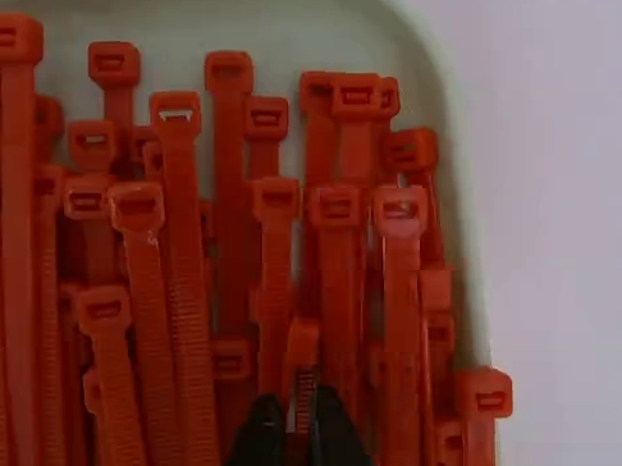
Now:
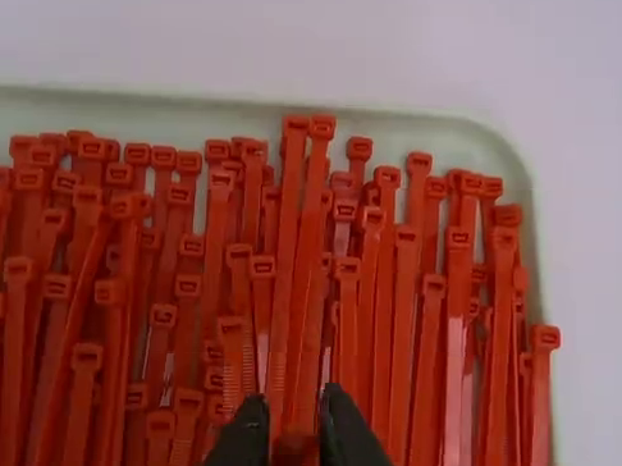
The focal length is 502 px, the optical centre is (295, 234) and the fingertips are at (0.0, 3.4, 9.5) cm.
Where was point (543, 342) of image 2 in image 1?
[481, 409]
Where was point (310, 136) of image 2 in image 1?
out of view
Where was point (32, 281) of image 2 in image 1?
out of view
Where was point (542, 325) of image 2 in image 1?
[477, 376]
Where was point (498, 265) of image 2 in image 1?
[388, 267]
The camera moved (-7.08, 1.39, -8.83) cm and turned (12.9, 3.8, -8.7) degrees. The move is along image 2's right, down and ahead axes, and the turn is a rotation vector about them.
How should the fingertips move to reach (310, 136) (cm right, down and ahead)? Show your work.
Same point in image 1: out of view, so can't triangulate
Depth: about 18.5 cm
Right of the camera = (x - centre x) * depth / focal length = (310 - 295) * 18.5 / 502 = 0.6 cm
Down from the camera = (y - centre y) * depth / focal length = (136 - 234) * 18.5 / 502 = -3.6 cm
Offset = (right, down, depth) - fingertips = (0.6, -3.6, 18.5) - (0.0, 3.4, 9.5) = (0.6, -7.0, 9.0) cm
Is that point where the fingertips would close? no
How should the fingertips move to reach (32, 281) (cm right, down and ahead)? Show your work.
Same point in image 1: out of view, so can't triangulate
Depth: about 15.9 cm
Right of the camera = (x - centre x) * depth / focal length = (32 - 295) * 15.9 / 502 = -8.3 cm
Down from the camera = (y - centre y) * depth / focal length = (281 - 234) * 15.9 / 502 = 1.5 cm
Offset = (right, down, depth) - fingertips = (-8.3, 1.5, 15.9) - (0.0, 3.4, 9.5) = (-8.3, -1.9, 6.4) cm
Is that point where the fingertips would close? no
